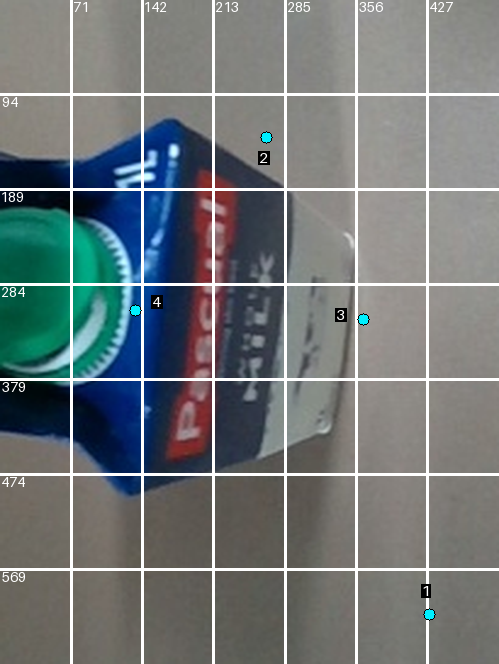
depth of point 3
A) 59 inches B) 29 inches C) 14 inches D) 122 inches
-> C
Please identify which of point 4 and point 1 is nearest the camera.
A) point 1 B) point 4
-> B
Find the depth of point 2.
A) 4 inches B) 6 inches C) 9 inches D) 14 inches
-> D
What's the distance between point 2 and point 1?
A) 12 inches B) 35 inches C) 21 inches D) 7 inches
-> D
